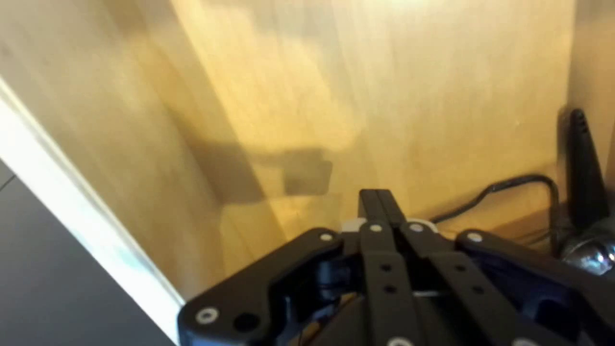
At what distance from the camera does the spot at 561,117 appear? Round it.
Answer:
21cm
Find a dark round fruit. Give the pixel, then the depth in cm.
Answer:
I can't answer that: there isn't a dark round fruit in the photo.
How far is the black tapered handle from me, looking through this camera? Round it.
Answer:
22cm
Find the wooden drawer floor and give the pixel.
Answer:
313,86
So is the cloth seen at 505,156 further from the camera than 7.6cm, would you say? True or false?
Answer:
I can't spot any cloth.
